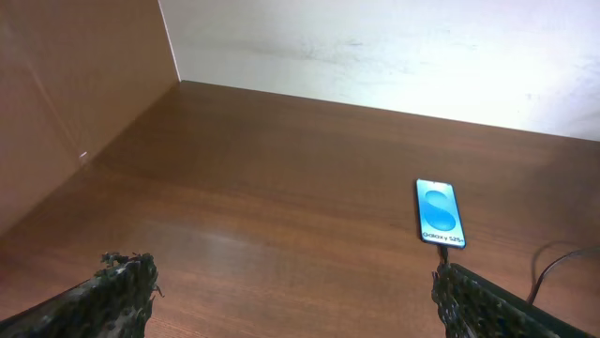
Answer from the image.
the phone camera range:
542 millimeters
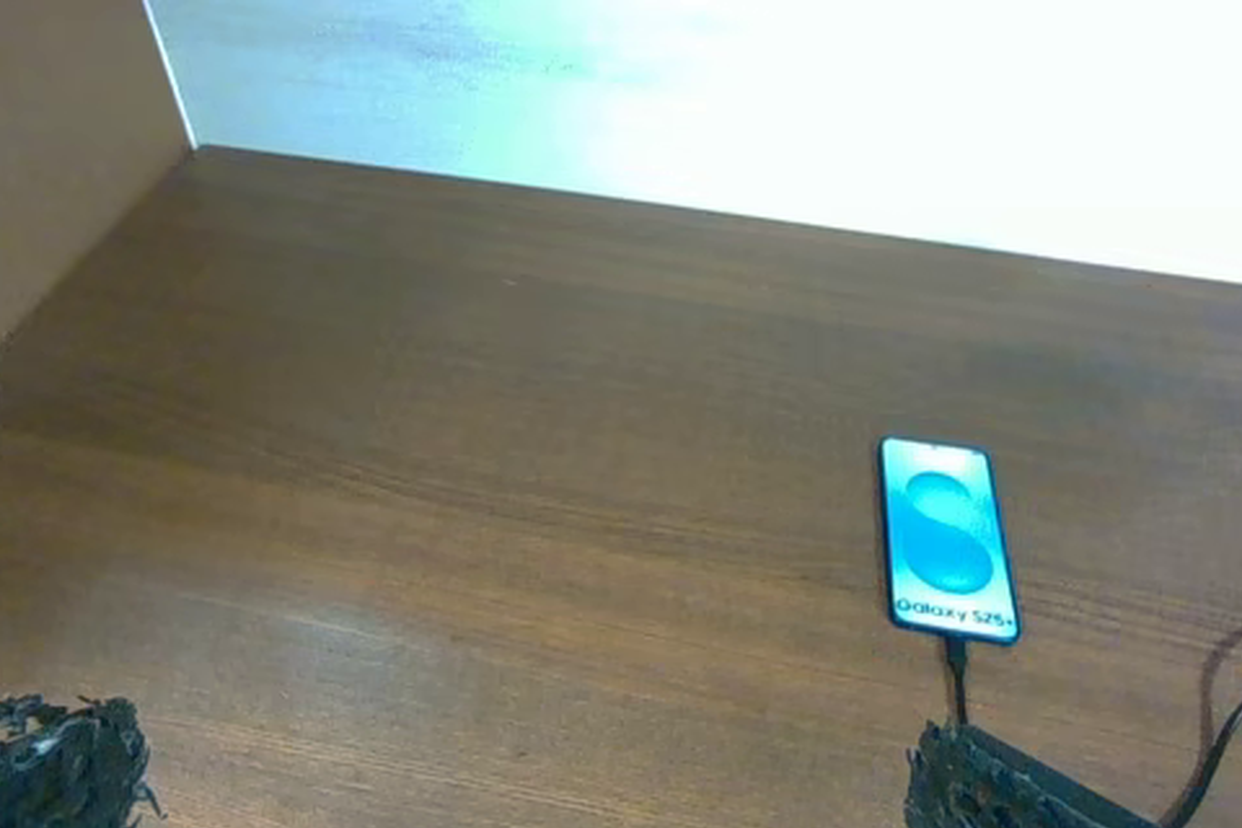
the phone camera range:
550 millimeters
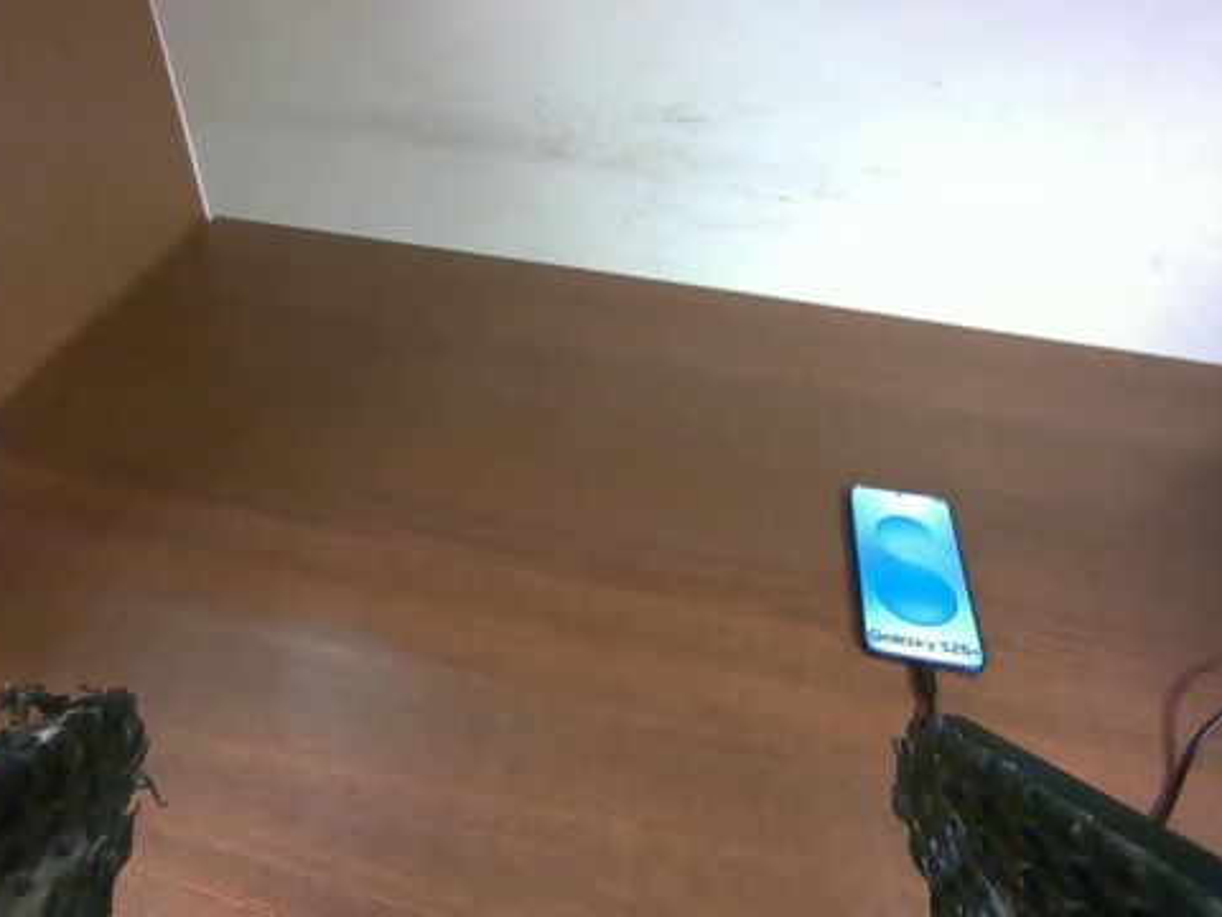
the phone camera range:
542 millimeters
